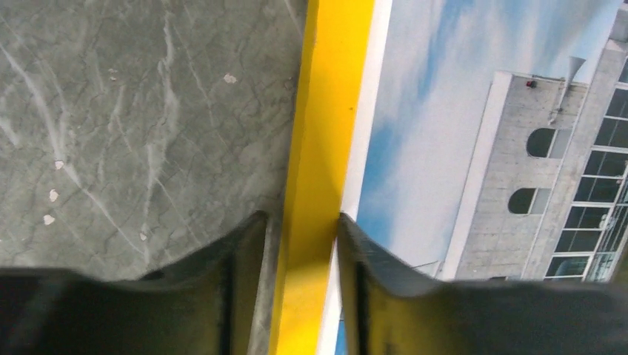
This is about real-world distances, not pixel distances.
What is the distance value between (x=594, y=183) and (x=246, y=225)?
216mm

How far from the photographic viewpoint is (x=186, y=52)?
4.84 inches

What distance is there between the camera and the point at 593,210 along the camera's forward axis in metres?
0.205

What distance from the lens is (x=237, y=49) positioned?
5.00 inches

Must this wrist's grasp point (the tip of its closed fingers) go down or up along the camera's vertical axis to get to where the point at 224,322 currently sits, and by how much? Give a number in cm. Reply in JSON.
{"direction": "down", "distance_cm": 1.8}

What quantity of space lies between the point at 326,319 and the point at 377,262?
0.100 metres

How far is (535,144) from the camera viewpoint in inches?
6.92

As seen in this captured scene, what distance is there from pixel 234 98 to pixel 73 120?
6.1cm

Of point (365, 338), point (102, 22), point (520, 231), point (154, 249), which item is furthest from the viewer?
point (520, 231)

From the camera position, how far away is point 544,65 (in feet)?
0.530

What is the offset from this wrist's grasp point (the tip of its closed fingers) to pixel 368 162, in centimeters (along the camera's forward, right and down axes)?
(0.2, 3.2, -2.6)

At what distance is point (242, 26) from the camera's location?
0.125 meters

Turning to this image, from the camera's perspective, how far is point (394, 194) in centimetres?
16.1

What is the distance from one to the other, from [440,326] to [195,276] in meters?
0.057

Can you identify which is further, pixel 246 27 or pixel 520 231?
pixel 520 231

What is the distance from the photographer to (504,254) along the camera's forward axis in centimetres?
19.6

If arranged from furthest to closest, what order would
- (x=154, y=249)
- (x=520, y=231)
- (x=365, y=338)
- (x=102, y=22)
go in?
(x=520, y=231), (x=154, y=249), (x=102, y=22), (x=365, y=338)

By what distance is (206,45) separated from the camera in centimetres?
12.4

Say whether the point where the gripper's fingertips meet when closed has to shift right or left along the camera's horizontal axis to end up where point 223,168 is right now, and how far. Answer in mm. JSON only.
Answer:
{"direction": "left", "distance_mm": 33}

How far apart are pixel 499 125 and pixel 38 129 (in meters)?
0.205

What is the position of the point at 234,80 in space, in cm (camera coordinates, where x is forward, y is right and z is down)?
(13.0, -3.2, -4.1)

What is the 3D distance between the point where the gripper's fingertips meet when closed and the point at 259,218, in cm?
2.5

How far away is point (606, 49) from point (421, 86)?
111mm

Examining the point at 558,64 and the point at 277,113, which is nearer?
the point at 277,113

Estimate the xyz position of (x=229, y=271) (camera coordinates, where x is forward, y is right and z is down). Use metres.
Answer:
(0.083, -0.022, 0.024)

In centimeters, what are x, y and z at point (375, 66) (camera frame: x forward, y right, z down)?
(13.8, 2.7, -4.9)

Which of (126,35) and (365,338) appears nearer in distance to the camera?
(365,338)
